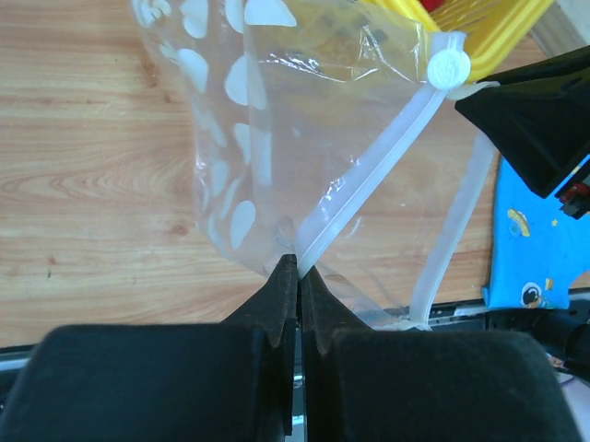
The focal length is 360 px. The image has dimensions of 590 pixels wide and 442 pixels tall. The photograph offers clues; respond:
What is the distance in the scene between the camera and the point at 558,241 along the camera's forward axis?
0.531 meters

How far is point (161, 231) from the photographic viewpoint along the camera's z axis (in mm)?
396

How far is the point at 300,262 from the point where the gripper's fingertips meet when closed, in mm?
16

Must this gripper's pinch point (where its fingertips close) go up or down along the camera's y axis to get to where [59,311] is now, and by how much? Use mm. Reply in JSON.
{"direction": "down", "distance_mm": 75}

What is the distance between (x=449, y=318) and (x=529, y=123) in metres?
0.375

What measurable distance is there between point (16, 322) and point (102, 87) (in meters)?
0.261

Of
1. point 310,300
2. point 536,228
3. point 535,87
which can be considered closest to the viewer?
point 310,300

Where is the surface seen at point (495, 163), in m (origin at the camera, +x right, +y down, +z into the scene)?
(0.271, -0.085, 0.496)

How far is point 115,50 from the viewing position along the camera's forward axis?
0.365 m

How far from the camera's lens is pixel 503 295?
0.497 meters

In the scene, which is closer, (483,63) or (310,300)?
(310,300)

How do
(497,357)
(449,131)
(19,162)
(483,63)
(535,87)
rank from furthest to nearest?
(449,131)
(19,162)
(483,63)
(535,87)
(497,357)

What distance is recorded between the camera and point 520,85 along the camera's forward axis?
0.189m

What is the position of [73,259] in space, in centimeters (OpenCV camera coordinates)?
(-24.1, 3.7, 37.7)

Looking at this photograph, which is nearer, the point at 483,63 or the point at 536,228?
the point at 483,63

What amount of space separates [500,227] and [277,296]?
0.484 m

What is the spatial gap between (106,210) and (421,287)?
1.303 ft

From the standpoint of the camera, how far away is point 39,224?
1.200 ft

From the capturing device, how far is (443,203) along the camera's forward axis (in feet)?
1.583

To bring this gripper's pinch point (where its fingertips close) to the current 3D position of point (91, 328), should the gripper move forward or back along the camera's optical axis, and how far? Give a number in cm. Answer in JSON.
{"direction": "back", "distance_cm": 11.5}

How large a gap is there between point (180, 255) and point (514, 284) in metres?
0.449

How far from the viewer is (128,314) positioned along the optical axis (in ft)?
1.305

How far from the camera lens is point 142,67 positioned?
37.3 cm

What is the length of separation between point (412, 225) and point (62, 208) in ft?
1.339

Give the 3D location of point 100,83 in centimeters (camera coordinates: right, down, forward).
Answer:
(-20.5, -14.5, 36.5)

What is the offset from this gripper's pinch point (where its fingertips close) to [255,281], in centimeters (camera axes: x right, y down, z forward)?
(-5.3, 4.9, 28.0)

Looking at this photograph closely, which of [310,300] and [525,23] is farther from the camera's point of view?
[525,23]
